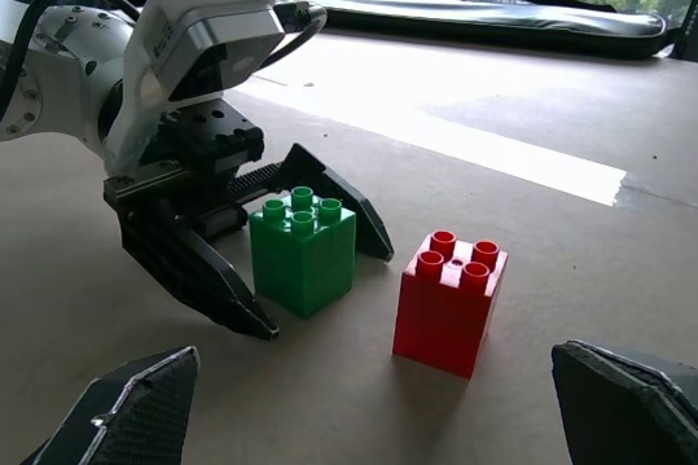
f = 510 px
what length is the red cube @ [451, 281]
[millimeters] At its longest, the red cube @ [451, 281] measures roughly 48 mm.
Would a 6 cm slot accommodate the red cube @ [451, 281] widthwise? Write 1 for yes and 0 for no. 1
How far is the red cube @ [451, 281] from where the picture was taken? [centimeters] Looking through the camera, the red cube @ [451, 281] is about 17.5 cm away.
